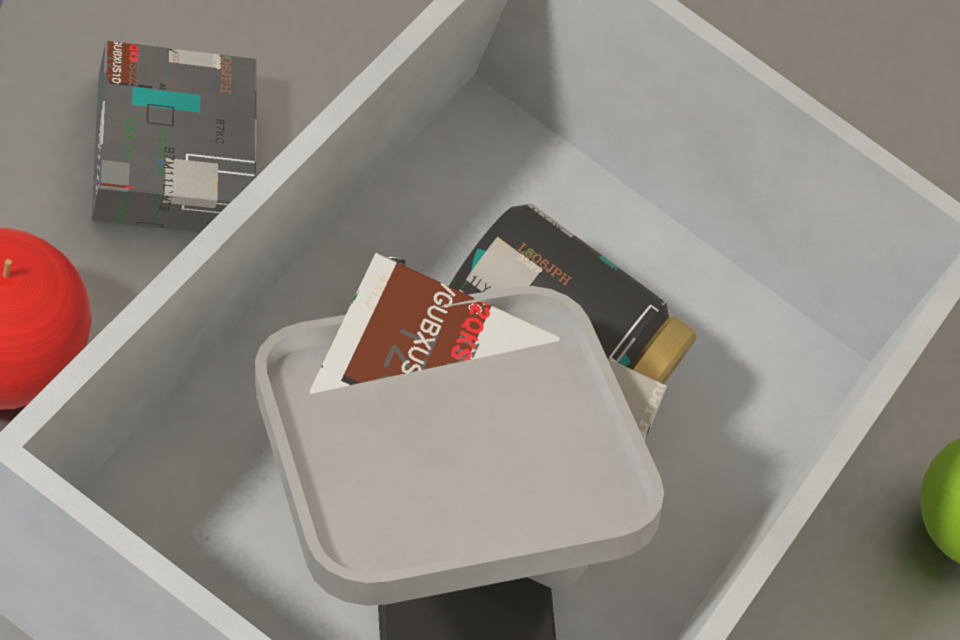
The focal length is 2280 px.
far object the box near (172, 135) vs the tray near (459, 460) - the box
far object pixel (382, 55) vs pixel (372, 41) - pixel (372, 41)
far object pixel (230, 234) vs pixel (606, 55) - pixel (606, 55)
